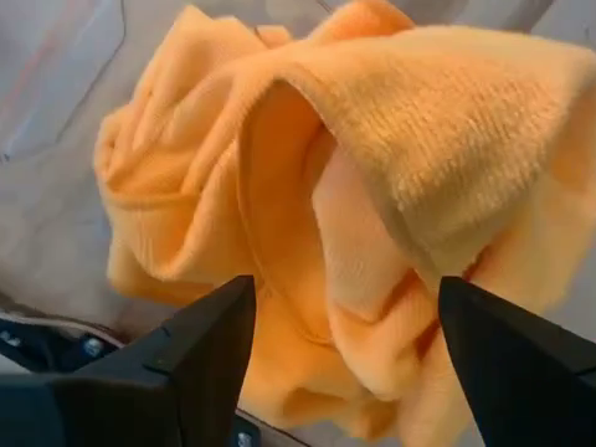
Let me know the depth of the point at (265, 428).
=> ~268 mm.
Depth of the point at (162, 163) from the viewer?
=> ~184 mm.
I want to know how far the point at (212, 114) is from the camera.
=> ~177 mm.
How far does the camera sit from the point at (128, 150)?
=> ~186 mm.
Is the point at (221, 154) less than 120 mm from the camera?
=> No.
Who is nearer to the camera, the point at (108, 164) or the point at (57, 204)?
=> The point at (108, 164).
